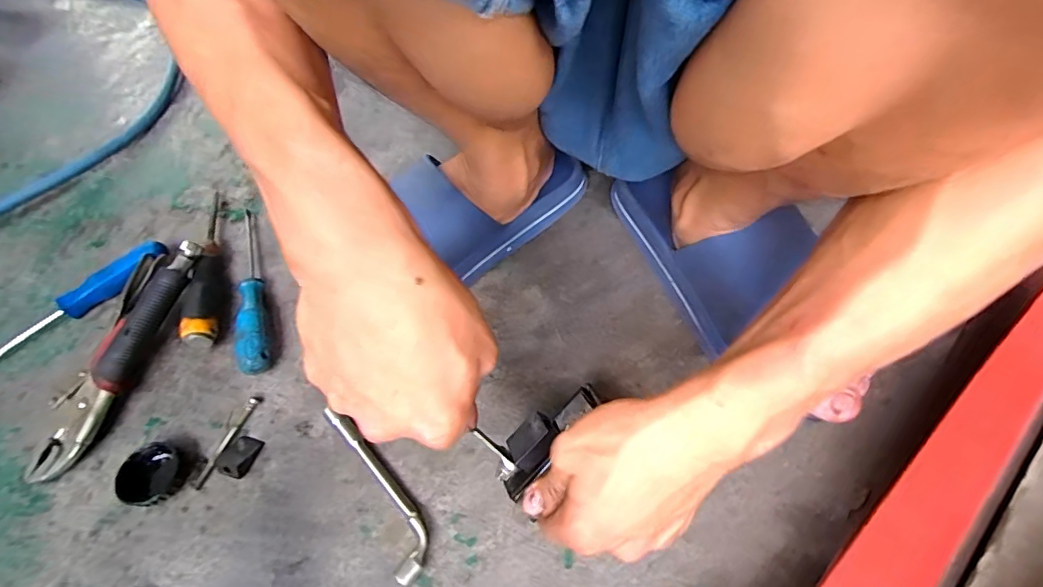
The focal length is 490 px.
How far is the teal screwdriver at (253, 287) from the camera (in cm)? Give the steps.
Edge pixels: (245, 209), (256, 374)
Actual size parallel to the image plane ≈ 15.7 cm
Apparent size = √((256 - 245)² + (374 - 209)²) = 165 px
Depth = focal length × actual size / apparent size = 490 × 15.7 / 165 = 46.6 cm
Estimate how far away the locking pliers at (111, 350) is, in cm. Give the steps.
Edge pixels: (187, 240), (36, 483)
Actual size parallel to the image plane ≈ 24.8 cm
Apparent size = √((187 - 36)² + (483 - 240)²) = 286 px
Depth = focal length × actual size / apparent size = 490 × 24.8 / 286 = 42.5 cm
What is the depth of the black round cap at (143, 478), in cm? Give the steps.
Edge pixels: (116, 474), (176, 474)
Actual size parallel to the image plane ≈ 4.6 cm
Apparent size = 176 - 116 = 60 px
Depth = focal length × actual size / apparent size = 490 × 4.6 / 60 = 37.6 cm
